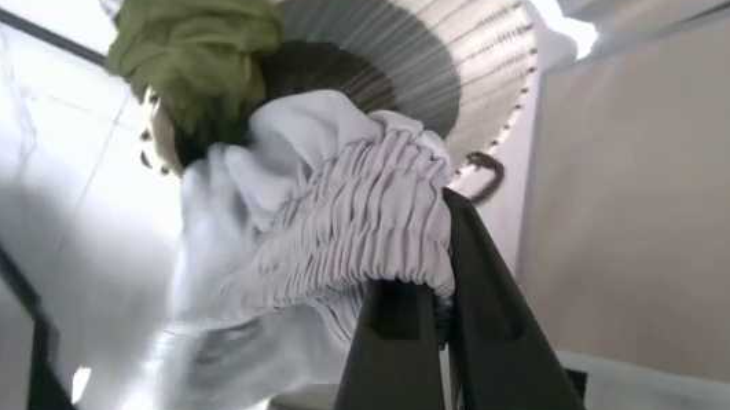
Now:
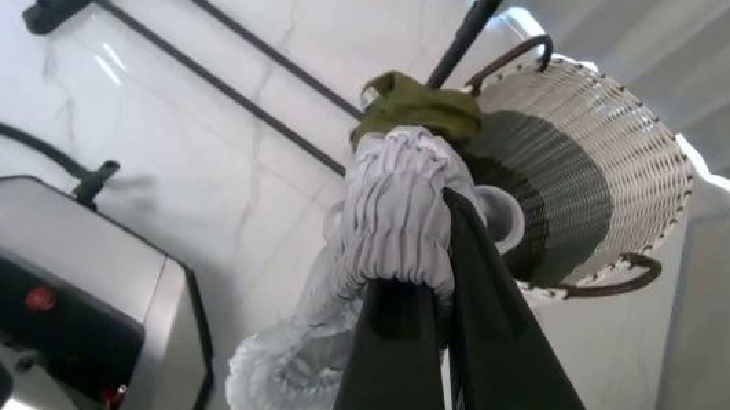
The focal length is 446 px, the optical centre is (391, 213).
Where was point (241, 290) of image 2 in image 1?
[51, 254]
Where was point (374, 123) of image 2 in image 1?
[124, 47]
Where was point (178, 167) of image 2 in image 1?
out of view
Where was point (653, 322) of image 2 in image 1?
[512, 181]
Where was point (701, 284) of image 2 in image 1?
[553, 137]
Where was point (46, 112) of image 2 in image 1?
out of view
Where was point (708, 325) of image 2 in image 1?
[558, 177]
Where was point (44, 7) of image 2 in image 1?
out of view
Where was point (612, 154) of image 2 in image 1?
[455, 28]
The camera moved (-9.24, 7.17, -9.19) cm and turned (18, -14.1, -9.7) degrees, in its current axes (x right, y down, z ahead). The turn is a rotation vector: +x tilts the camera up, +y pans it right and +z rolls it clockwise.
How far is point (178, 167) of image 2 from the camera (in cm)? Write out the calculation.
Match in image 1: out of view, so can't triangulate
Depth ≈ 89.7 cm
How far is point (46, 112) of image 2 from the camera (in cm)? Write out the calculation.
Match in image 1: out of view, so can't triangulate
Depth ≈ 84.8 cm
